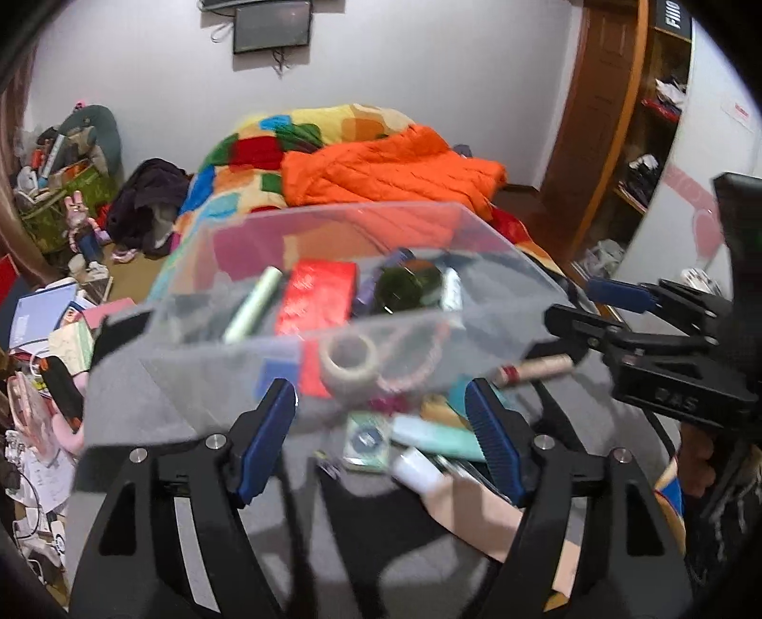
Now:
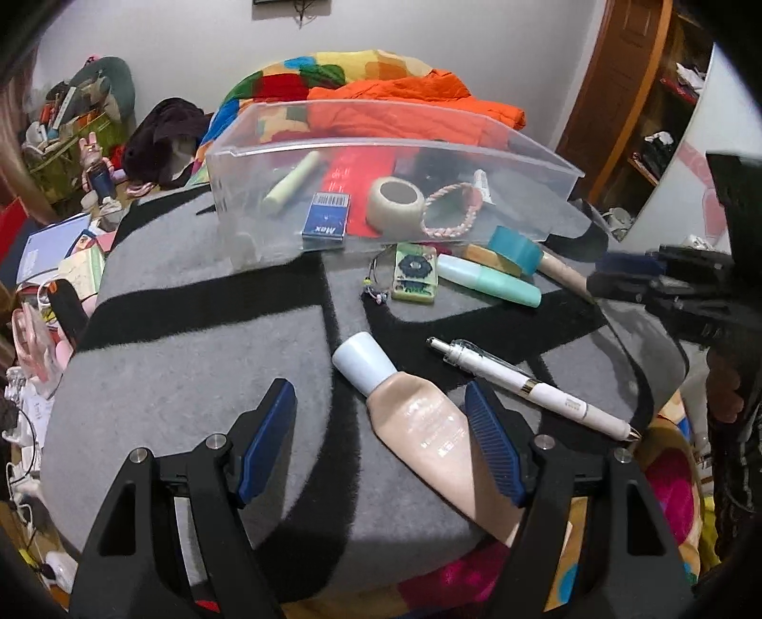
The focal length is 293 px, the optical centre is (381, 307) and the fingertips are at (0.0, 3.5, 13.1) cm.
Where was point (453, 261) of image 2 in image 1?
[408, 423]
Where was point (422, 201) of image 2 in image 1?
[377, 357]
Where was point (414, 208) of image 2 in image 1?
[367, 373]
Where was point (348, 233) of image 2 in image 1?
[303, 394]
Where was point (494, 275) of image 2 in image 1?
[448, 435]
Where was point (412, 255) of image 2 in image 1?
[365, 427]
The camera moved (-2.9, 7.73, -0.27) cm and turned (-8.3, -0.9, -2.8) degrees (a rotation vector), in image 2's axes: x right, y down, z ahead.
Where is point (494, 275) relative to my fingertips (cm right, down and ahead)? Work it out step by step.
Same point in image 1: (448, 435)
Lens distortion: too large to triangulate
Depth ≈ 17.0 cm
Right of the camera ≈ 6.9 cm
Down from the camera ≈ -1.9 cm
From the fingertips = (right, down, depth) - fingertips = (6.9, -1.9, 17.0) - (0.0, 3.5, 13.1) = (6.9, -5.4, 3.9) cm
Between the fingers? no
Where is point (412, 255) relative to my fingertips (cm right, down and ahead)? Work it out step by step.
Same point in image 1: (365, 427)
Lens distortion: small
With the camera's turn undone = (365, 427) rotated by (8.3, 0.9, 2.8) degrees = (366, 379)
Parallax in y = 379 - 255 = 124 px
Pixels from centre = 379 - 307 = 72 px
Depth = (focal length * move down - pixels from centre * move ahead) / parallax = (293 * 7.73 - 72 * (-0.27)) / 124 = (2264.89 - (-19.44)) / 124 = 2284.33 / 124 = 18.4 cm
Right of the camera = (x - centre x) * depth / focal length = (412 - 381) * 18.4 / 293 = 1.9 cm
Down from the camera = (y - centre y) * depth / focal length = (255 - 307) * 18.4 / 293 = -3.3 cm
From the fingertips = (right, down, depth) - fingertips = (1.9, -3.3, 18.4) - (0.0, 3.5, 13.1) = (1.9, -6.8, 5.3) cm
Between the fingers? no
